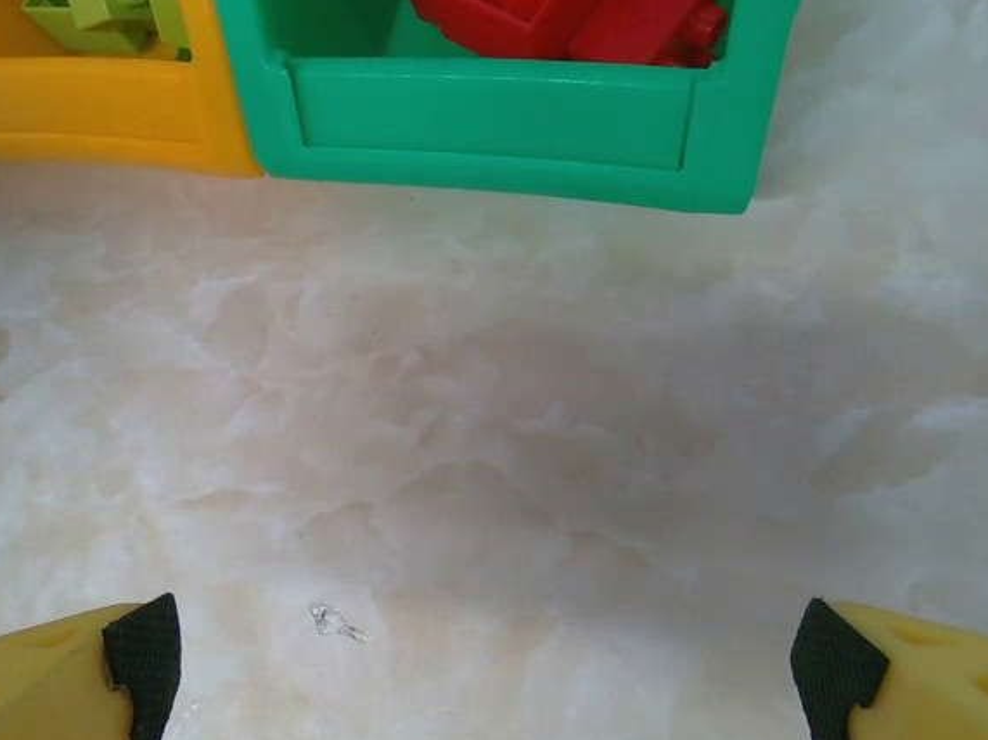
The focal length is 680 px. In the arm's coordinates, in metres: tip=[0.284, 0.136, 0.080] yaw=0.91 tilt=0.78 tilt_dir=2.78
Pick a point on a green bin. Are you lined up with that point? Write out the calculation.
Green bin: at (499, 132)
Spot straight below the gripper: (566, 612)
Error right in the picture ≈ -0.005 m
Error up in the picture ≈ 0.104 m
Picture right, in the arm's axes = (cos(yaw), sin(yaw)) = (cos(0.91), sin(0.91)) = (0.614, 0.790)
Picture up, in the arm's axes = (-sin(yaw), cos(yaw)) = (-0.790, 0.614)
Move = error right × picture right + error up × picture up = -0.005 × (0.614, 0.790) + 0.104 × (-0.790, 0.614) = (-0.085, 0.060) m
Target = tip + move = (0.284, 0.136) + (-0.085, 0.060) = (0.199, 0.196) m
Length of the move = √((-0.085)² + 0.060²) = 0.104 m
Lined up (within 0.02 m)? 0.104 ≥ 0.02, so no
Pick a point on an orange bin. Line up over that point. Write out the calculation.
Orange bin: at (82, 106)
Spot straight below the gripper: (566, 612)
Error right in the picture ≈ -0.120 m
Error up in the picture ≈ 0.131 m
Picture right, in the arm's axes = (cos(yaw), sin(yaw)) = (cos(0.91), sin(0.91)) = (0.614, 0.790)
Picture up, in the arm's axes = (-sin(yaw), cos(yaw)) = (-0.790, 0.614)
Move = error right × picture right + error up × picture up = -0.120 × (0.614, 0.790) + 0.131 × (-0.790, 0.614) = (-0.177, -0.014) m
Target = tip + move = (0.284, 0.136) + (-0.177, -0.014) = (0.107, 0.122) m
Length of the move = √((-0.177)² + (-0.014)²) = 0.178 m
Lined up before the move (within 0.02 m)? 0.178 ≥ 0.02, so no
